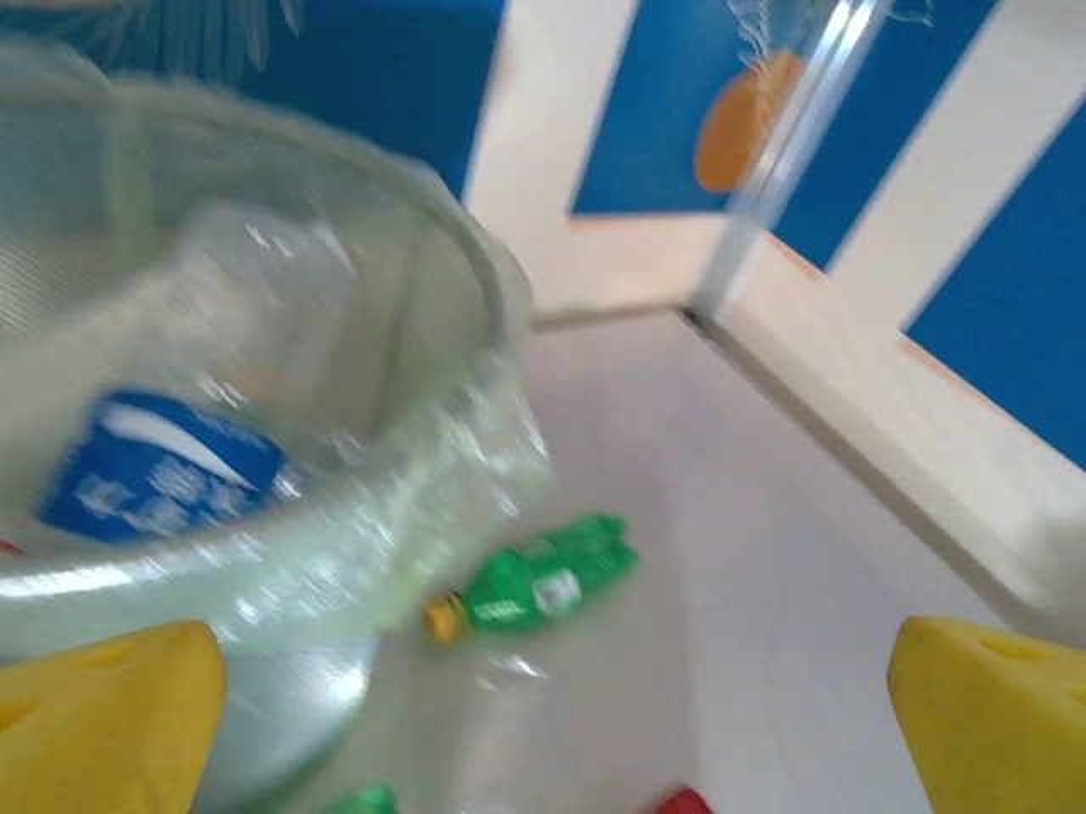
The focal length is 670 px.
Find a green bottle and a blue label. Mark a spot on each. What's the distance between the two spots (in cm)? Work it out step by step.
Green bottle: at (537, 579), depth ≈ 43.9 cm
Blue label: at (156, 485), depth ≈ 19.1 cm
Difference in the image plane ≈ 14.0 cm
Depth difference = 43.9 - 19.1 = 24.8 cm
Total distance = √(difference in the image plane² + depth difference²) = √(14.0² + 24.8²) = 28.5 cm
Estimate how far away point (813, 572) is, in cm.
59.4
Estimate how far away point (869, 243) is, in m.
0.734
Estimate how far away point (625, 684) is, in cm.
46.2
